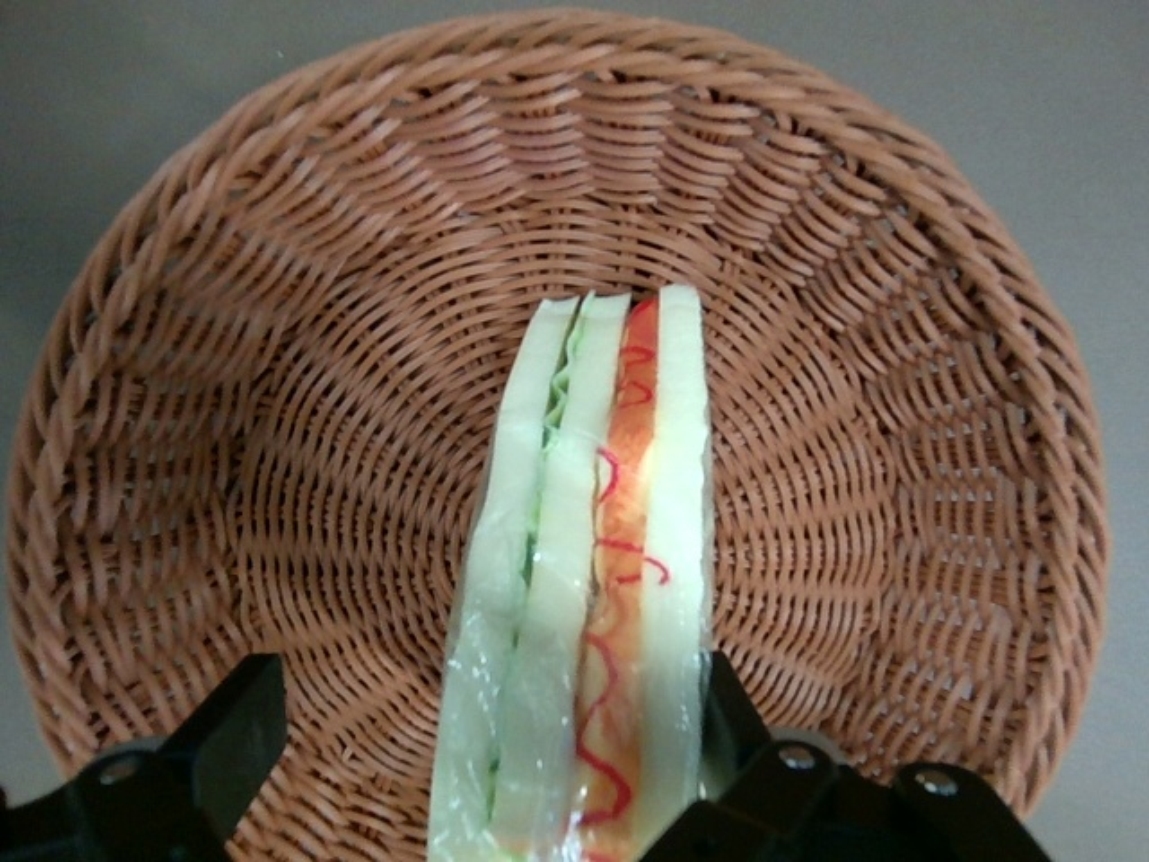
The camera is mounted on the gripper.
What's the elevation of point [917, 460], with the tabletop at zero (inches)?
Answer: Its height is 0.8 inches.
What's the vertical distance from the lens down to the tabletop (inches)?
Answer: The camera is at 9.1 inches.
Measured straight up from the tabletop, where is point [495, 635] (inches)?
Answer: It's 3.4 inches up.
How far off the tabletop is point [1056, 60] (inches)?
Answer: Its height is 0.0 inches.
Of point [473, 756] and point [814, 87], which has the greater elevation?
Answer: Point [473, 756] is higher.
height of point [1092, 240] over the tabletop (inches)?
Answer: It's 0.0 inches up.
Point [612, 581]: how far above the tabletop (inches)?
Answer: It's 3.3 inches up.
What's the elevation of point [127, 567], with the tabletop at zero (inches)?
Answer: It's 1.3 inches up.
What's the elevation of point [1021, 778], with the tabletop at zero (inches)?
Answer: It's 2.3 inches up.
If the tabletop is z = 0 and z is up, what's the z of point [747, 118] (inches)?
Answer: It's 1.9 inches up.
